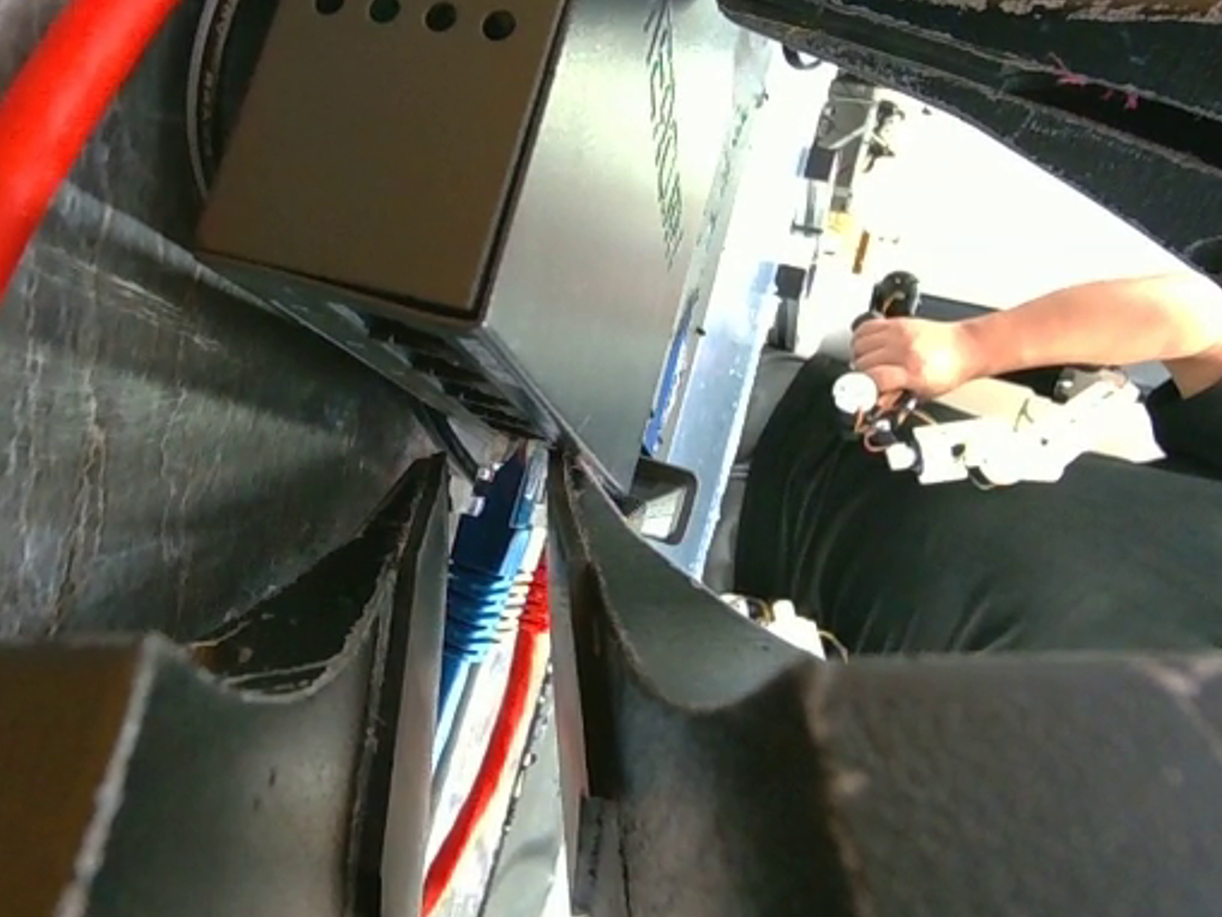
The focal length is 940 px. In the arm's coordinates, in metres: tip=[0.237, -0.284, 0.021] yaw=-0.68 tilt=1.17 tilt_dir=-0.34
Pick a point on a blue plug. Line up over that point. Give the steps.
Blue plug: at (495, 538)
Going straight down, the gripper lands at: (492, 471)
Gap right in the picture ≈ -0.006 m
Gap up in the picture ≈ -0.009 m
Picture right, in the arm's axes = (cos(yaw), sin(yaw)) = (cos(-0.68), sin(-0.68)) = (0.778, -0.629)
Picture up, in the arm's axes = (-sin(yaw), cos(yaw)) = (0.629, 0.778)
Move = gap right · picture right + gap up · picture up = -0.006 · (0.778, -0.629) + (-0.009) · (0.629, 0.778) = (-0.010, -0.003) m
Goal = tip + move = (0.237, -0.284) + (-0.010, -0.003) = (0.227, -0.287) m
Distance to move = √((-0.010)² + (-0.003)²) = 0.010 m
Already lined up (within 0.02 m)? 0.010 < 0.02, so yes
